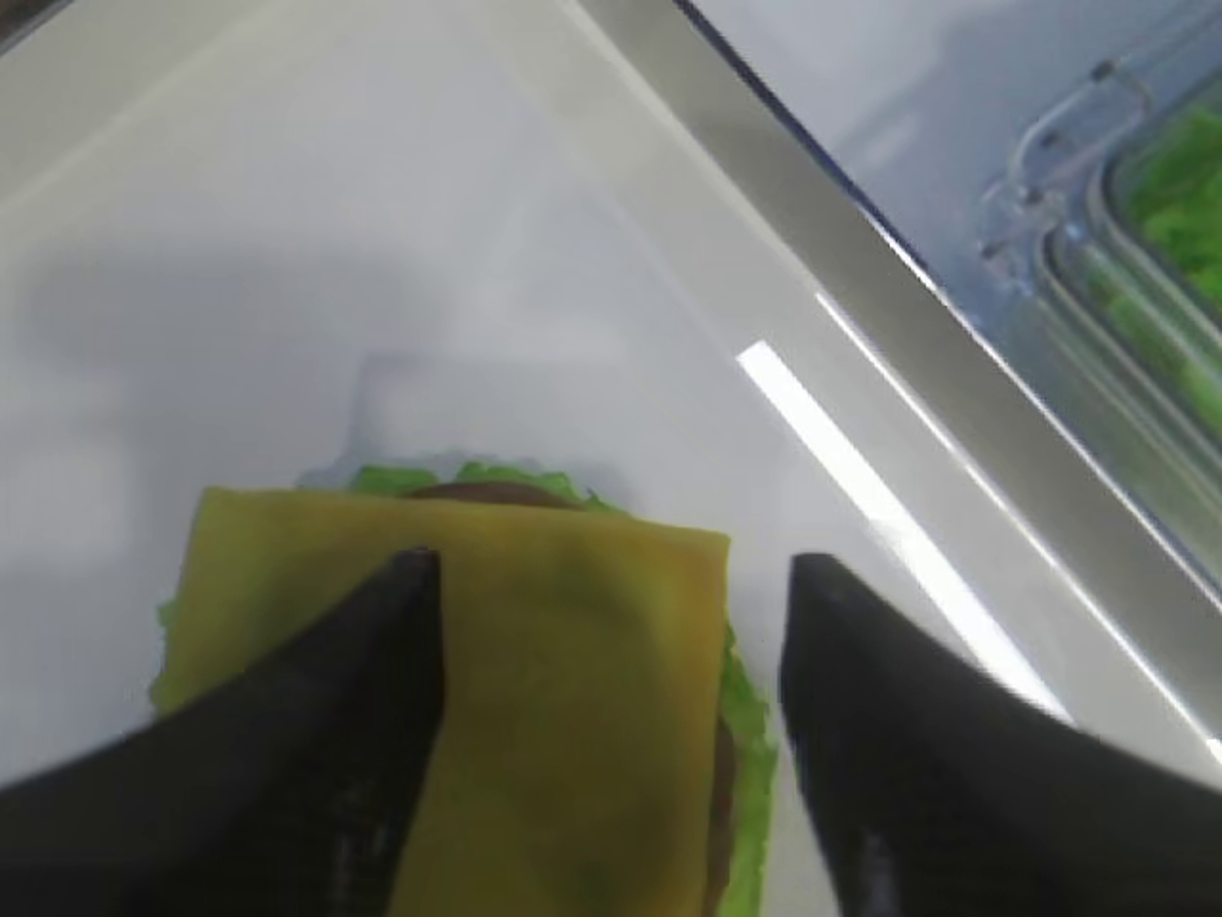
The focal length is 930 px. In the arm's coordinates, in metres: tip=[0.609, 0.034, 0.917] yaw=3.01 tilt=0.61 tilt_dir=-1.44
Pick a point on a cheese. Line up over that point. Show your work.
Cheese: pixel (518, 688)
Where the gripper would land: (635, 621)
Gap right in the picture ≈ -0.018 m
Gap up in the picture ≈ -0.010 m
Picture right, in the arm's axes = (cos(yaw), sin(yaw)) = (cos(3.01), sin(3.01)) = (-0.991, 0.131)
Picture up, in the arm's axes = (-sin(yaw), cos(yaw)) = (-0.131, -0.991)
Move = gap right * picture right + gap up * picture up = -0.018 * (-0.991, 0.131) + (-0.010) * (-0.131, -0.991) = (0.019, 0.008) m
Goal = tip + move = (0.609, 0.034) + (0.019, 0.008) = (0.628, 0.042) m
Length of the move = sqrt(0.019^2 + 0.008^2) = 0.021 m
Lined up before moving (within 0.02 m)? 0.021 >= 0.02, so no
